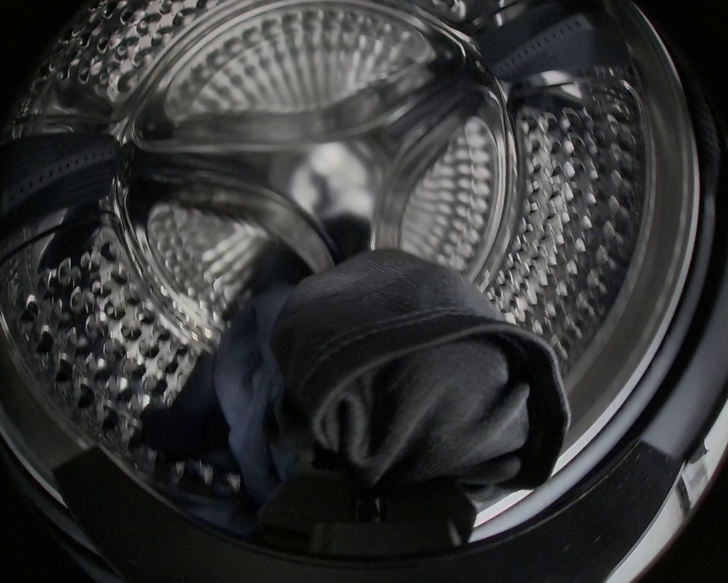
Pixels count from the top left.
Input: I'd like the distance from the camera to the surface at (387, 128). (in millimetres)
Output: It's 144 millimetres away.
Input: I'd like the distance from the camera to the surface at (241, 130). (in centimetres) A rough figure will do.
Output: The camera is 12 centimetres from the surface at (241, 130).
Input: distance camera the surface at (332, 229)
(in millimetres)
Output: Roughly 172 millimetres.
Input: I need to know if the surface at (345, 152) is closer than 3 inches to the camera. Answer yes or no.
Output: no
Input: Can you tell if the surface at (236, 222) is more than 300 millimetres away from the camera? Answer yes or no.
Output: no
